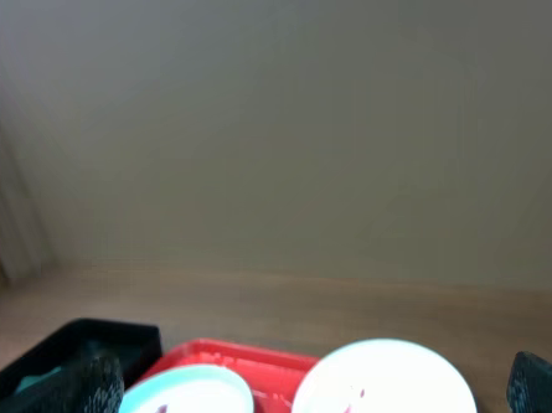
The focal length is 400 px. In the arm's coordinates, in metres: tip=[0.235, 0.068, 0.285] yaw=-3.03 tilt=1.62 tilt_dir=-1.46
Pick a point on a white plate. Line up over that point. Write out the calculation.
White plate: pixel (383, 383)
Spot straight below the gripper: below the image
Offset right in the image ≈ 0.039 m
Offset up in the image ≈ 0.279 m
Image right, in the arm's axes = (cos(yaw), sin(yaw)) = (cos(-3.03), sin(-3.03)) = (-0.994, -0.111)
Image up, in the arm's axes = (-sin(yaw), cos(yaw)) = (0.111, -0.994)
Move = offset right * image right + offset up * image up = 0.039 * (-0.994, -0.111) + 0.279 * (0.111, -0.994) = (-0.008, -0.282) m
New position = tip + move = (0.235, 0.068) + (-0.008, -0.282) = (0.227, -0.214) m
Distance to move = sqrt((-0.008)^2 + (-0.282)^2) = 0.282 m
Lined up before the move (within 0.02 m)? 0.282 >= 0.02, so no
